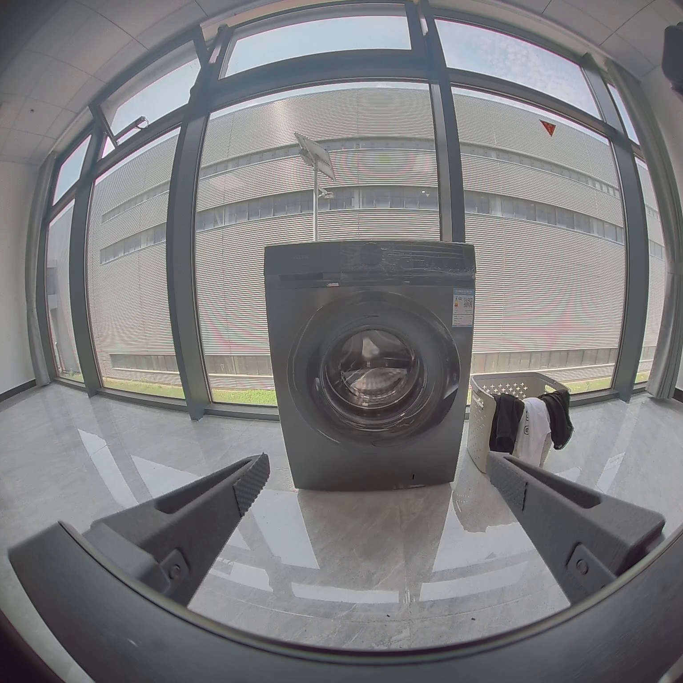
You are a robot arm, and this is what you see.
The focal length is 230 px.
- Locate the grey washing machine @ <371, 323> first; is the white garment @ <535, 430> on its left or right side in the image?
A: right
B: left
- A
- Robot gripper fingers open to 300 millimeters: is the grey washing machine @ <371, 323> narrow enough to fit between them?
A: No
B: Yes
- A
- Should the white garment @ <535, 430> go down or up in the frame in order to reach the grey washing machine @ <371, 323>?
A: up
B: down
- A
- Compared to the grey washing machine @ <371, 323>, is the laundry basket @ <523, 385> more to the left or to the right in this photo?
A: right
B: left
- A
